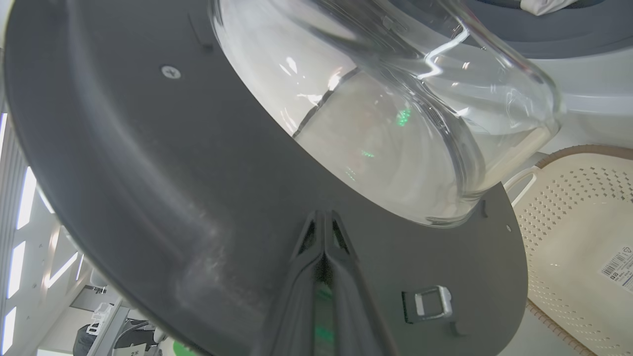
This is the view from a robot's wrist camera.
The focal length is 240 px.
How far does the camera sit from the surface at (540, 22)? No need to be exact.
~0.26 meters
